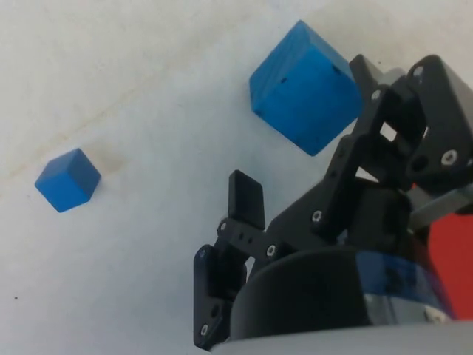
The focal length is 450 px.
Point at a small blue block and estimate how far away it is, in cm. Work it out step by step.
Position in the image: (68, 181)
Edge pixels: (46, 198), (91, 163)
Apparent size = √((91 − 46)² + (198 − 163)²) = 57 px
Physical size ≈ 3.9 cm
Distance = focal length × physical size / apparent size = 450 × 3.9 / 57 = 30.8 cm
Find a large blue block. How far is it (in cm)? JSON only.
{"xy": [304, 92], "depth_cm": 24.5}
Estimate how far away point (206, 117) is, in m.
0.31
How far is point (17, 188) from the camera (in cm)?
35.0
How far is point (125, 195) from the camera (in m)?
0.35
